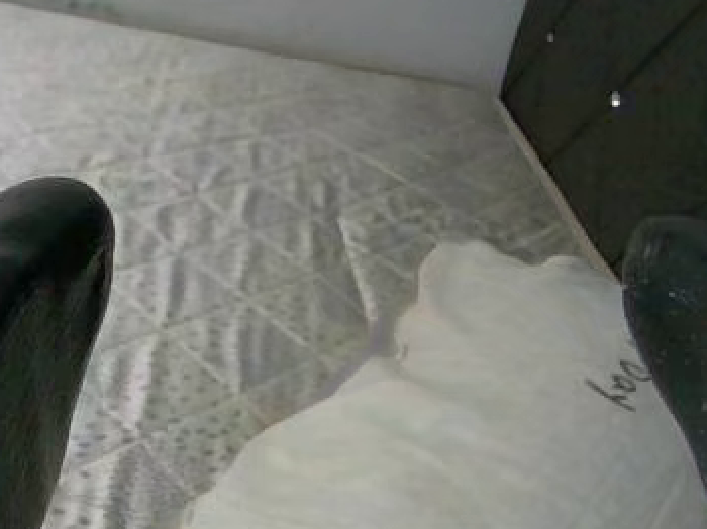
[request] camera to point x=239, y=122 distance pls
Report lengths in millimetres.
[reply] 1159 millimetres
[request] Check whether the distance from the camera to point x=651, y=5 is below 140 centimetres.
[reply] yes
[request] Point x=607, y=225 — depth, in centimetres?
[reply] 104.2 centimetres
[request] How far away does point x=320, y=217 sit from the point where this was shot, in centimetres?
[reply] 98.4 centimetres
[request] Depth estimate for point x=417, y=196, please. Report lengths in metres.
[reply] 1.086 metres
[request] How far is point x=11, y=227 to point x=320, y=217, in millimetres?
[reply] 903 millimetres
